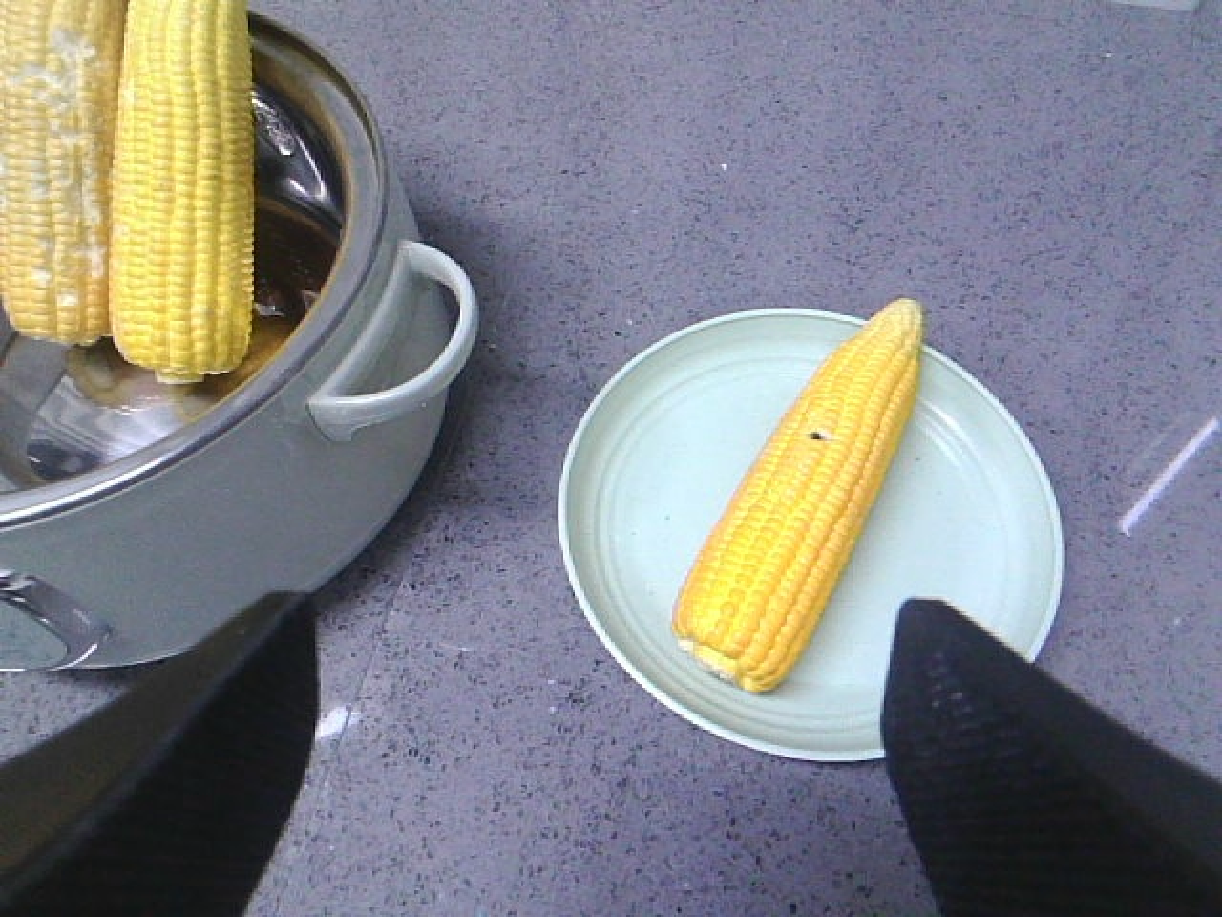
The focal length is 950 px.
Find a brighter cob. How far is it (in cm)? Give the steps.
Pixel: (766, 572)
Edges: (757, 458), (866, 513)
Span in pixels = √((866 - 757)² + (513 - 458)²) = 122 px
Physical span ≈ 4.5 cm
Distance = focal length × physical span / span in pixels = 950 × 4.5 / 122 = 35.0 cm
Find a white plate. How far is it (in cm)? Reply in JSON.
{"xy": [965, 520], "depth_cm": 39.3}
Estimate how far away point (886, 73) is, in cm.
55.8
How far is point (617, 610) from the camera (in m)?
0.37
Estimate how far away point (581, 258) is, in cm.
48.6
